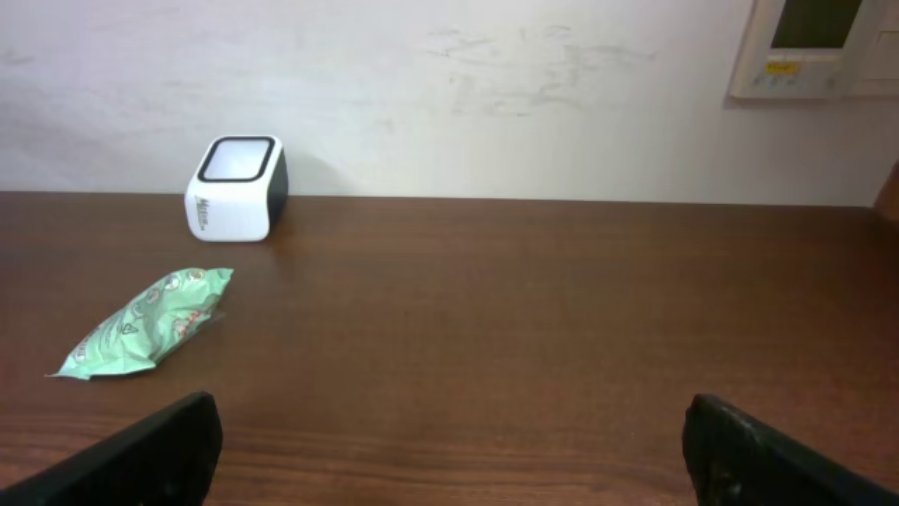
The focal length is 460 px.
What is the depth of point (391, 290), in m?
0.440
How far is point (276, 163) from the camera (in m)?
0.529
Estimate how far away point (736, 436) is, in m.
0.077
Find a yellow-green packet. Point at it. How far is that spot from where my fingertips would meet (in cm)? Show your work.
Where the fingertips would meet: pixel (444, 418), depth ≈ 9.5 cm
Yellow-green packet: pixel (122, 349), depth ≈ 31.6 cm
Ahead = object depth - fingertip depth = 31.6 - 9.5 = 22.1 cm
Right of the fingertips ≈ -22.6 cm
Down from the fingertips ≈ 3.4 cm
Total distance = √(ahead² + right² + down²) = √(22.1² + (-22.6)² + 3.4²) = 31.8 cm
